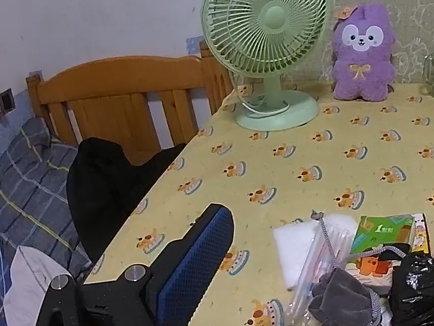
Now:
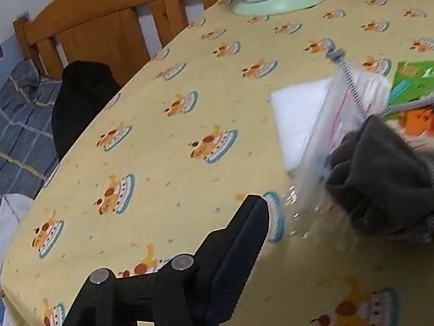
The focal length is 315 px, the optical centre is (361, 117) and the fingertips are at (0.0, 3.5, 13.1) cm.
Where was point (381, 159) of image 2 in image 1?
[338, 297]
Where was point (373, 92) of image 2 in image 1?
[342, 240]
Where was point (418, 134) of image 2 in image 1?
[368, 274]
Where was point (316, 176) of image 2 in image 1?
[304, 296]
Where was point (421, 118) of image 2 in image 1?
[370, 263]
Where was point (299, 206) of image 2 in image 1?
[295, 312]
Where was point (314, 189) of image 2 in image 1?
[303, 303]
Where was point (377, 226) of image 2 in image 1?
out of view
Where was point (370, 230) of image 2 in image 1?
out of view
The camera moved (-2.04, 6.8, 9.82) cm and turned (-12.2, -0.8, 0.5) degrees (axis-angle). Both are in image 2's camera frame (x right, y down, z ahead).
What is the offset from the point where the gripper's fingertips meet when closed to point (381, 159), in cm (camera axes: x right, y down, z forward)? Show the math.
Same point in image 1: (338, 297)
Lens distortion: too large to triangulate
Depth ≈ 12.6 cm
Right of the camera = (x - centre x) × depth / focal length = (381 - 361) × 12.6 / 315 = 0.8 cm
Down from the camera = (y - centre y) × depth / focal length = (159 - 117) × 12.6 / 315 = 1.7 cm
From the fingertips = (right, down, depth) - fingertips = (0.8, 1.7, 12.6) - (0.0, 3.5, 13.1) = (0.8, -1.8, -0.5) cm
Would closing now pinch that exact spot? no
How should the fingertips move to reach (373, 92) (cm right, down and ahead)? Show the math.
Same point in image 1: (342, 240)
Lens distortion: too large to triangulate
Depth ≈ 18.5 cm
Right of the camera = (x - centre x) × depth / focal length = (373 - 361) × 18.5 / 315 = 0.7 cm
Down from the camera = (y - centre y) × depth / focal length = (92 - 117) × 18.5 / 315 = -1.5 cm
From the fingertips = (right, down, depth) - fingertips = (0.7, -1.5, 18.5) - (0.0, 3.5, 13.1) = (0.7, -5.0, 5.4) cm
Would closing now pinch that exact spot? no
